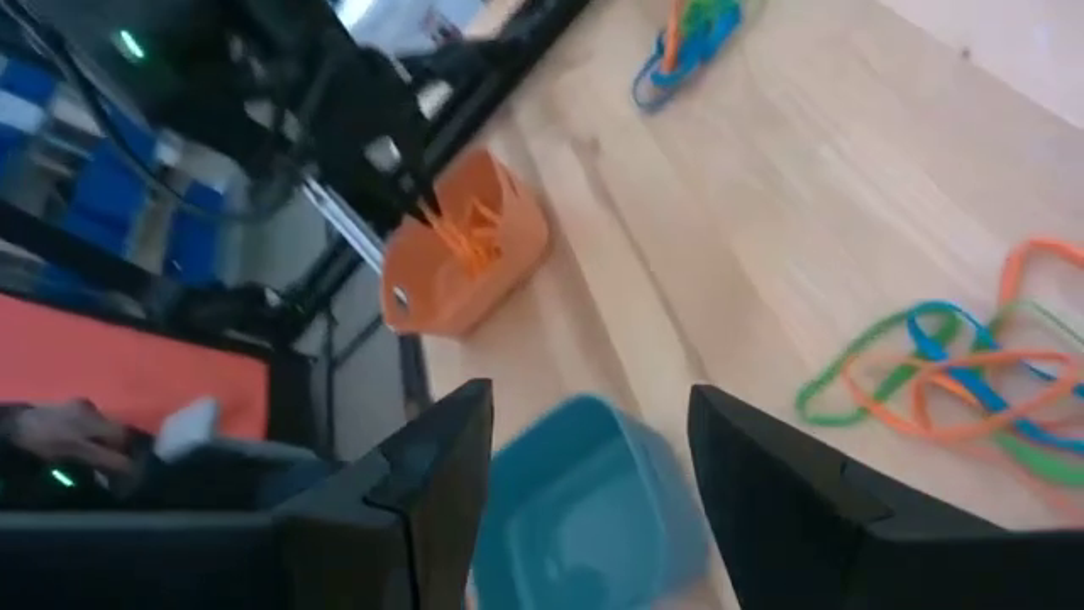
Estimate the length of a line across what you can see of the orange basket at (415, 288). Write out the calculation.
True span ≈ 16.0 cm
Opposite edges: (387, 323), (524, 187)
Span in pixels = √((524 − 387)² + (323 − 187)²) = 193 px
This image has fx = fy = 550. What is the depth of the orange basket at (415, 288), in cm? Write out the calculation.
Depth = focal length × true span / span in pixels = 550 × 16.0 / 193 = 45.6 cm
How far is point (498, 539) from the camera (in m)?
0.354
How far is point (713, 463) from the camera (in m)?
0.093
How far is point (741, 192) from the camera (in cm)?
32.6
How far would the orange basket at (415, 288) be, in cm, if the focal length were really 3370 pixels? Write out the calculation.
Depth = focal length × true span / span in pixels = 3370 × 16.0 / 193 = 279.4 cm
